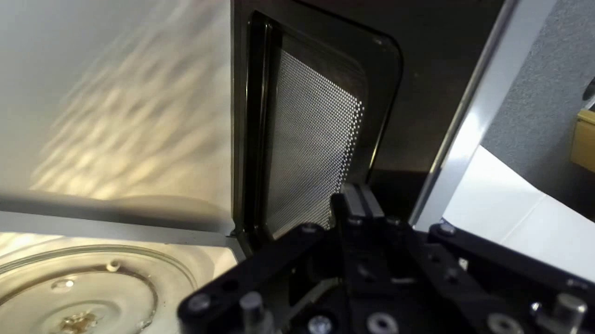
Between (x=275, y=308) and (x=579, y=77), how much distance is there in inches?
89.61

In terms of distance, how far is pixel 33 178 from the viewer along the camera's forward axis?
0.977ft

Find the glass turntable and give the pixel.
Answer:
(88, 297)

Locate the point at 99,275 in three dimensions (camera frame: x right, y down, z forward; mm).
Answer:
(-208, 118, 344)

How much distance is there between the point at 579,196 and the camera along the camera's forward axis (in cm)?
253.0

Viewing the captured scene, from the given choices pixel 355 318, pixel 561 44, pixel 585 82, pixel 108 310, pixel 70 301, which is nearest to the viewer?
pixel 355 318

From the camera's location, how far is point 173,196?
1.256ft

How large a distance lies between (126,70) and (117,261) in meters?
0.203

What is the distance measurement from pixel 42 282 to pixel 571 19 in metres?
2.003

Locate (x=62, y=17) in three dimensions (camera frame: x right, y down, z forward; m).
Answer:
(-0.176, -0.115, 0.245)

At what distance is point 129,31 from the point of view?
0.270 metres

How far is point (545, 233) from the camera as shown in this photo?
0.717 metres

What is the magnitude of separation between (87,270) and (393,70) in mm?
357

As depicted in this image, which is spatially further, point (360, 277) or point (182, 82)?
point (182, 82)

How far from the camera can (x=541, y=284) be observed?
0.094 metres

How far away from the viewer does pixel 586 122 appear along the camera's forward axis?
183.1cm

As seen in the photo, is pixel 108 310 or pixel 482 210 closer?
pixel 108 310

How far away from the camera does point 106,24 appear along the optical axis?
0.260m
